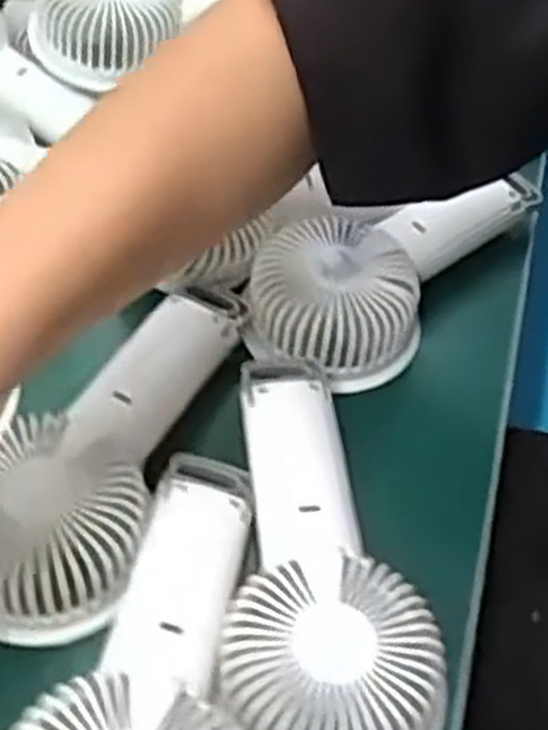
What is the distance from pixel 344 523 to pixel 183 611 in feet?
0.240

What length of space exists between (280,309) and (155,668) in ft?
0.597

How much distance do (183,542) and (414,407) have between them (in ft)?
0.473

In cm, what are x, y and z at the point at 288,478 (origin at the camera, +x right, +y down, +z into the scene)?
(0.6, 4.7, 40.2)

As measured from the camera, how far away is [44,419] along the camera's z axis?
0.406 metres

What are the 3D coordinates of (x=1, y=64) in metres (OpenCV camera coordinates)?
(-0.151, -0.166, 0.527)

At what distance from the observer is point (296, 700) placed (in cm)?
34.4

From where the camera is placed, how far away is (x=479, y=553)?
43.1cm

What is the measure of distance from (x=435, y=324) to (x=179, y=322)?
13.8 cm

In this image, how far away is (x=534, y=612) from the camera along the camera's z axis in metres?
0.442

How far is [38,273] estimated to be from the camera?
0.292m

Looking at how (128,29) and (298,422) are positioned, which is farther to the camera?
(128,29)

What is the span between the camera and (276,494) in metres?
0.398

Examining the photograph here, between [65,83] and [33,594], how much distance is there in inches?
11.70

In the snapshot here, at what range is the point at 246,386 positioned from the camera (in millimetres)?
438

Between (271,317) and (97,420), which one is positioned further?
(271,317)

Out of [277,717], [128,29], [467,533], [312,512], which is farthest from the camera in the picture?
[128,29]

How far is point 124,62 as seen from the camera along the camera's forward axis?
527 mm

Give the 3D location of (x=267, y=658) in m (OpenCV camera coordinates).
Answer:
(-0.002, 0.105, 0.351)

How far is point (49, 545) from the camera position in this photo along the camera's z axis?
0.376 meters

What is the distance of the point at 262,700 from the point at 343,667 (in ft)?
0.102

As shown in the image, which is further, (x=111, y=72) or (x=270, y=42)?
(x=111, y=72)

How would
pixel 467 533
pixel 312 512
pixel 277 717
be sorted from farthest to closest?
pixel 467 533 → pixel 312 512 → pixel 277 717
